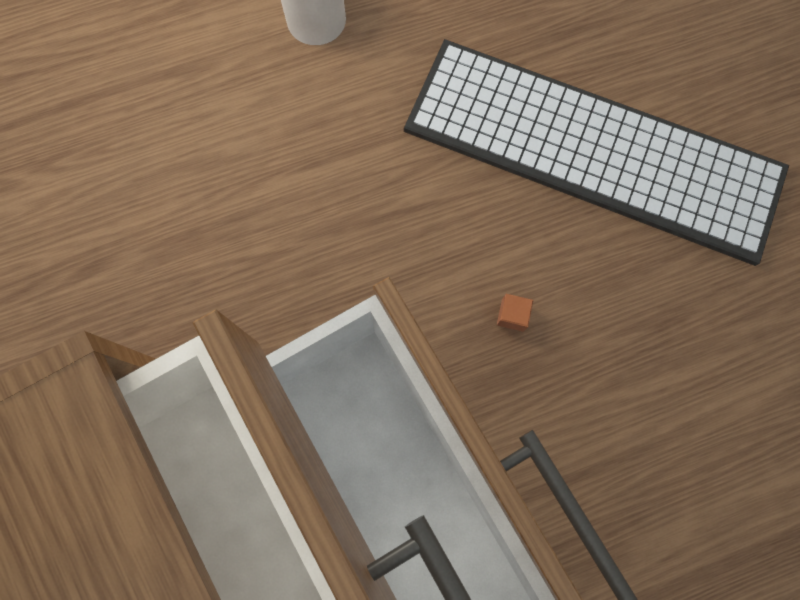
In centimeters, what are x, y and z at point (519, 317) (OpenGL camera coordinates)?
(12.8, -1.9, -69.0)

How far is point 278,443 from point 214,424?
0.106m

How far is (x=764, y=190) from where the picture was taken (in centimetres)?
74.1

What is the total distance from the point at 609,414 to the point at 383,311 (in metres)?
0.385

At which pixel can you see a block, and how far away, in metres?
[515, 312], 0.692 metres

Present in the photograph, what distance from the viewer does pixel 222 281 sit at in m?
0.731

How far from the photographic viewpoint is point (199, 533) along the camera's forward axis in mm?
355

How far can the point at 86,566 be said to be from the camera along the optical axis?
0.834 feet

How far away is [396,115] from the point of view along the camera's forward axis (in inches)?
30.67

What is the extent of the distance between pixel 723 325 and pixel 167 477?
61.3 centimetres

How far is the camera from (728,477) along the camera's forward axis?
682mm

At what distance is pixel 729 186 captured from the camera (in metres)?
0.740

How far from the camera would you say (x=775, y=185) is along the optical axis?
0.741 meters

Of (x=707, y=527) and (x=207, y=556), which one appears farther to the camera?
(x=707, y=527)

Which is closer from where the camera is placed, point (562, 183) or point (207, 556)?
point (207, 556)

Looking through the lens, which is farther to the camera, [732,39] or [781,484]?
[732,39]

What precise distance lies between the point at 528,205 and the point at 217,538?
52.9 cm

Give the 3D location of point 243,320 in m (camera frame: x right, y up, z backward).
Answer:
(-0.175, -0.023, -0.720)
